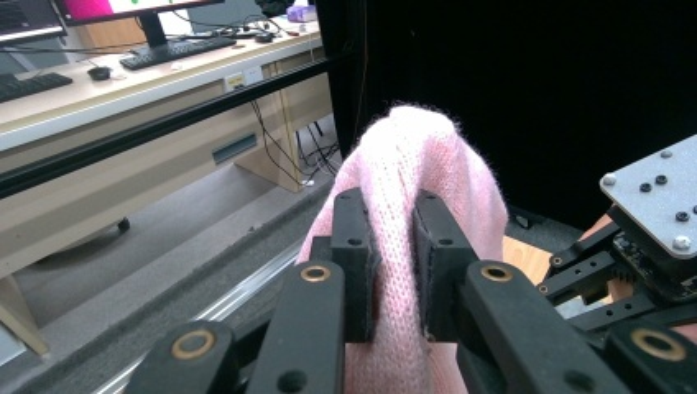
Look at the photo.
camera-to-point at (505, 81) distance - 1.27 m
the point at (674, 130) distance from viewpoint - 1.02 m
the point at (127, 187) range from camera - 1.22 m
nearer to lens (the point at (160, 54) / the point at (513, 35)) - the point at (513, 35)
straight-line distance the point at (513, 35) to the point at (505, 81) - 0.16 m
